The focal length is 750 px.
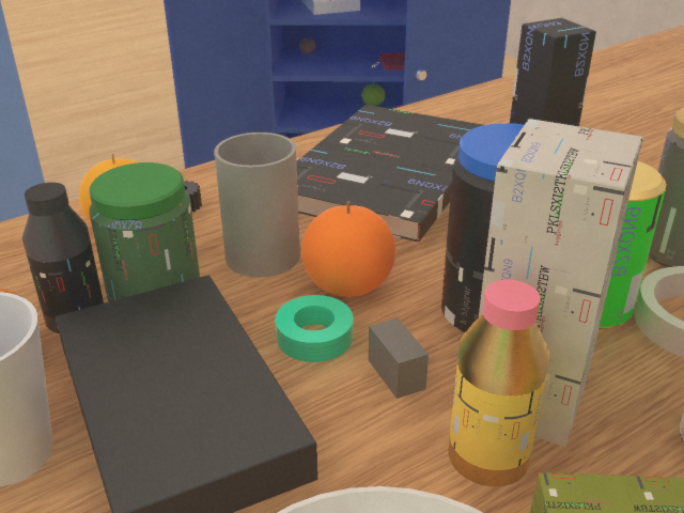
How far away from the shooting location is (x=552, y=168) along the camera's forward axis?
41.2 cm

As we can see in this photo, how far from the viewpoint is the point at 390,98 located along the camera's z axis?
2.45 meters

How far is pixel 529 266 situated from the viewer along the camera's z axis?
441 mm

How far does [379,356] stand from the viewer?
54.6 cm

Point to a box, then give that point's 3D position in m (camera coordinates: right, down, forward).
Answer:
[182,404], at (-0.103, 0.096, 0.481)

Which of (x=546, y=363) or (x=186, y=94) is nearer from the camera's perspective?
(x=546, y=363)

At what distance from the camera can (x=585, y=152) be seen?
0.43m

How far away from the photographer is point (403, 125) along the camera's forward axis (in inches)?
35.02

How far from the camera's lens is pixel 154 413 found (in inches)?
18.68

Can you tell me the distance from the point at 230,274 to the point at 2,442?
26.5cm

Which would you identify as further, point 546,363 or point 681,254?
point 681,254

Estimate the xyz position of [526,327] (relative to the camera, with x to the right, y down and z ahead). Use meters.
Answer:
(0.101, 0.039, 0.417)

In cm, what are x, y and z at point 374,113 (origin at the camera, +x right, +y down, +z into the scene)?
(4.0, -17.5, 92.1)

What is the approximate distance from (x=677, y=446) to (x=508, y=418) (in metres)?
0.14

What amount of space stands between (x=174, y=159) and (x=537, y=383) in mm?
2202

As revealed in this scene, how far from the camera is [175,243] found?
586mm

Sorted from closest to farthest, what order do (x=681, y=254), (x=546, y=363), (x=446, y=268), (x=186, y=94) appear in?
(x=546, y=363) → (x=446, y=268) → (x=681, y=254) → (x=186, y=94)

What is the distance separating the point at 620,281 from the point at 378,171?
0.968ft
